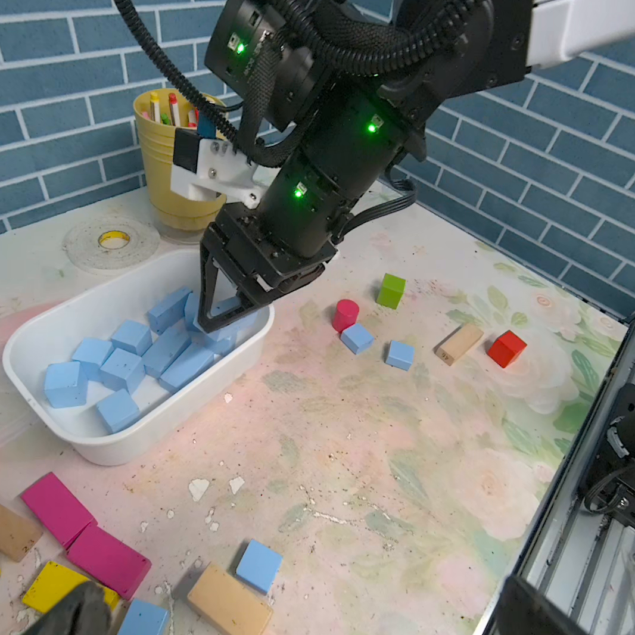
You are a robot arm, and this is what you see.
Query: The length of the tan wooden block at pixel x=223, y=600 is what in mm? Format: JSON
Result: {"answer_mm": 58}
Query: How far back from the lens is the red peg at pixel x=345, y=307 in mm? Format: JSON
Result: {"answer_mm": 501}
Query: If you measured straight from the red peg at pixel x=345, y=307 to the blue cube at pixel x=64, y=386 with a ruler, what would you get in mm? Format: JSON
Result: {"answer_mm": 317}
